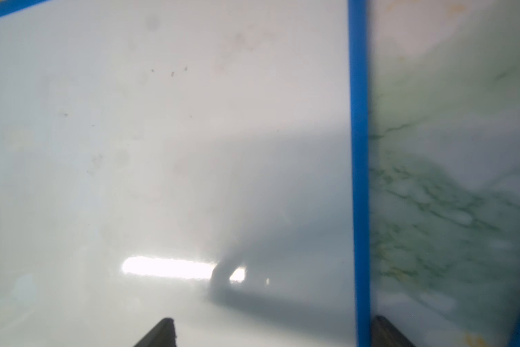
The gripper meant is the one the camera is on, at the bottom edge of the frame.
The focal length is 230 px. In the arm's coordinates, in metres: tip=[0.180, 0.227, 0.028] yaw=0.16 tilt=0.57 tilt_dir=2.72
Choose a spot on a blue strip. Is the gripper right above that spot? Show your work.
Blue strip: at (360, 171)
Spot straight below the gripper: (285, 304)
Error right in the picture: about 0.030 m
Error up in the picture: about 0.062 m
Picture right, in the arm's axes = (cos(yaw), sin(yaw)) = (cos(0.16), sin(0.16)) = (0.987, 0.159)
Picture up, in the arm's axes = (-sin(yaw), cos(yaw)) = (-0.159, 0.987)
Move = error right * picture right + error up * picture up = 0.030 * (0.987, 0.159) + 0.062 * (-0.159, 0.987) = (0.020, 0.066) m
Target = tip + move = (0.180, 0.227) + (0.020, 0.066) = (0.200, 0.293) m
Distance to move = sqrt(0.020^2 + 0.066^2) = 0.069 m
Lined up (within 0.02 m)? 0.069 >= 0.02, so no
